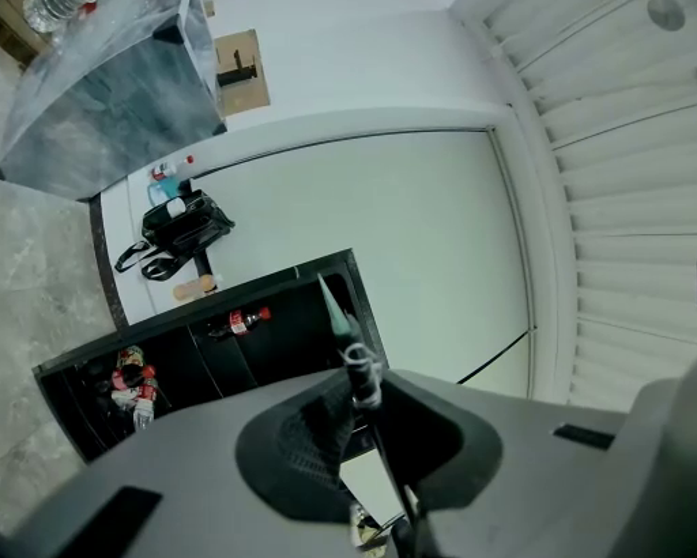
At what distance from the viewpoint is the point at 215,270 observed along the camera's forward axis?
942mm

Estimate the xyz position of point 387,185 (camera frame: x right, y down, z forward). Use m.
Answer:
(0.219, -0.533, 1.089)

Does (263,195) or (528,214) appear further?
(528,214)

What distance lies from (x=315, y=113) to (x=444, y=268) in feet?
3.63

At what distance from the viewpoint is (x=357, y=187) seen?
1057 mm

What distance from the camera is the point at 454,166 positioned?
3.873ft

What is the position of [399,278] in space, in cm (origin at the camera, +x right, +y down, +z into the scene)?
(28.8, -0.3, 113.3)

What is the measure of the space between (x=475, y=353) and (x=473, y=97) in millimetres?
1832

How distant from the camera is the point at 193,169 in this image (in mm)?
833

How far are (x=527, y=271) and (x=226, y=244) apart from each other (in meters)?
2.19

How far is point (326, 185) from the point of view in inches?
40.33

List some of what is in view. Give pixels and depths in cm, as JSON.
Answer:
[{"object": "shelf", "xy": [236, 357], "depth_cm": 60.7}]

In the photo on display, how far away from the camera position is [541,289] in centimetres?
137.3

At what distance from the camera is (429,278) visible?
1.18 meters

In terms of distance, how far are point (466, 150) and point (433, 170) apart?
1.322 feet

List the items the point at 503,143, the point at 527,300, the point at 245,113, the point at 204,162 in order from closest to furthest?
1. the point at 245,113
2. the point at 204,162
3. the point at 503,143
4. the point at 527,300

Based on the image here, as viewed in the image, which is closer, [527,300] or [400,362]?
[400,362]

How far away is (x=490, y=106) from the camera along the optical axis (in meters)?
1.00
